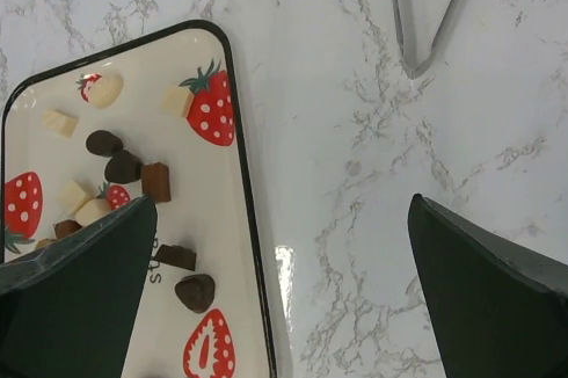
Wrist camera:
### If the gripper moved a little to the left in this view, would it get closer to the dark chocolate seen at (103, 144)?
yes

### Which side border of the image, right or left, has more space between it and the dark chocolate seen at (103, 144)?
right

